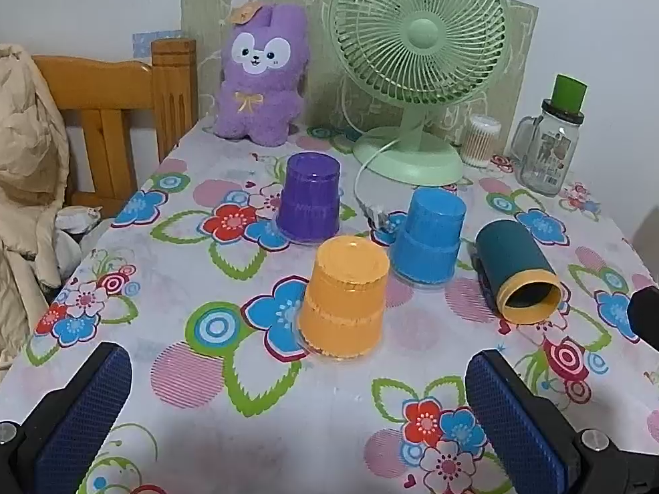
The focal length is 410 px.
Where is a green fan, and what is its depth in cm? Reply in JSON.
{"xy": [418, 14], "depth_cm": 39.3}
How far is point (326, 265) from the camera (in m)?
0.28
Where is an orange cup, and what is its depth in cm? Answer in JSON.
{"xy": [341, 316], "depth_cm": 28.5}
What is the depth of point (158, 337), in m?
0.31
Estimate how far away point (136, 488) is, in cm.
20.8
